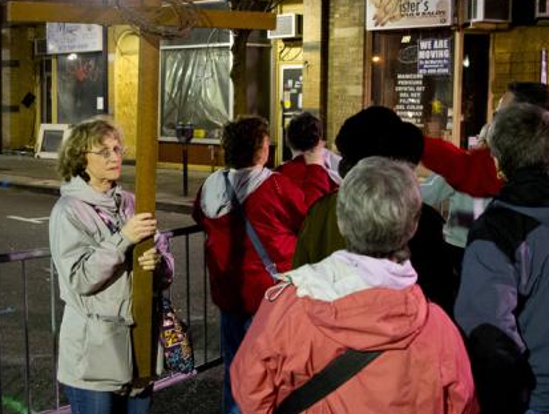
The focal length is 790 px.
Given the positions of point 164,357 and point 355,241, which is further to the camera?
point 164,357

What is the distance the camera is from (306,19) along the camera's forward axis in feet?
53.6

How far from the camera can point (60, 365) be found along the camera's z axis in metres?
3.31

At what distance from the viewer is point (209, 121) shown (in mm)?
18625

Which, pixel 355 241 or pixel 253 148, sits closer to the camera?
pixel 355 241

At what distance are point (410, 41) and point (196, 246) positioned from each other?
23.4 feet

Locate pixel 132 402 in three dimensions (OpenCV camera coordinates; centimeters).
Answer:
(-62, 84, 344)

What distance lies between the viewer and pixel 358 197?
7.34 ft

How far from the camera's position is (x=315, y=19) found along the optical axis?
1616cm

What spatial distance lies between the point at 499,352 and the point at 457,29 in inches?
499

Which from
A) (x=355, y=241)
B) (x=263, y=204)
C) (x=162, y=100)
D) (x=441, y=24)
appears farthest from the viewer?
(x=162, y=100)

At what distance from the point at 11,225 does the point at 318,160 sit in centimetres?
823

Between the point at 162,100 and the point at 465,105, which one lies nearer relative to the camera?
the point at 465,105

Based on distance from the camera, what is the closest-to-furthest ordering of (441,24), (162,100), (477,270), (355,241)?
1. (355,241)
2. (477,270)
3. (441,24)
4. (162,100)

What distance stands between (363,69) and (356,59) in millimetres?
278

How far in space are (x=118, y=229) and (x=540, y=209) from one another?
1688 millimetres

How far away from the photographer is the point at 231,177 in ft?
14.0

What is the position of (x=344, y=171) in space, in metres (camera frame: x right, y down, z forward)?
(0.28, -0.14, 3.17)

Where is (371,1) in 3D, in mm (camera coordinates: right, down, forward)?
(1896, -4003, 15433)

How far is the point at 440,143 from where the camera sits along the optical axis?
4405mm

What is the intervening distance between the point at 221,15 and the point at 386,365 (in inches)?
69.0

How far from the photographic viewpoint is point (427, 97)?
15.2 metres

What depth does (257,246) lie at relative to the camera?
4.28 meters
